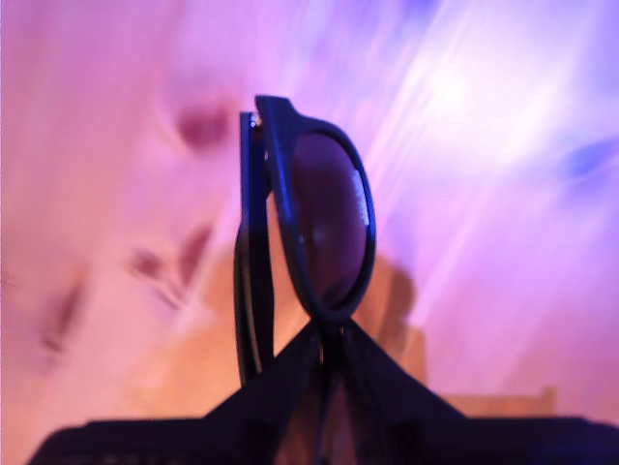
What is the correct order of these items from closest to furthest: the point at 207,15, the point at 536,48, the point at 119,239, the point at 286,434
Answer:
the point at 286,434, the point at 536,48, the point at 207,15, the point at 119,239

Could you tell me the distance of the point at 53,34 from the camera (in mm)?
195

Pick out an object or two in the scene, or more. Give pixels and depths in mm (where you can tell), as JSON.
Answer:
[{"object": "table", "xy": [503, 194], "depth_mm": 170}, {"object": "sunglasses", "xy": [324, 228]}]

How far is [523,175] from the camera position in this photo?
168mm

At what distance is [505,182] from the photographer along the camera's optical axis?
0.170 meters

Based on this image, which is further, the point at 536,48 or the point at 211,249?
the point at 211,249

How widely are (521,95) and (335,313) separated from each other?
112 mm

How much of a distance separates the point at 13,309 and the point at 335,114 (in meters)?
0.186

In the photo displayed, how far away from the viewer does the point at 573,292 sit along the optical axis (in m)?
0.170

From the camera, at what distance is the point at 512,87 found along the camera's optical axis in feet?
0.539

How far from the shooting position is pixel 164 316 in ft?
0.673

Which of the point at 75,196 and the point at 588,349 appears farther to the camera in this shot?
the point at 75,196

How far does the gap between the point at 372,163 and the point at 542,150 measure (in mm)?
63

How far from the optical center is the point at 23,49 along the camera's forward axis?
7.83 inches

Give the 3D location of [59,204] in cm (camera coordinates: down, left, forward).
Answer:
(-1.5, 12.1, 20.7)

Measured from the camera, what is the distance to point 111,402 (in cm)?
21.7

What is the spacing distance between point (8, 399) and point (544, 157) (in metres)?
0.280

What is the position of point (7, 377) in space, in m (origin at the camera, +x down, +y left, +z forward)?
(0.072, 0.160, 0.227)
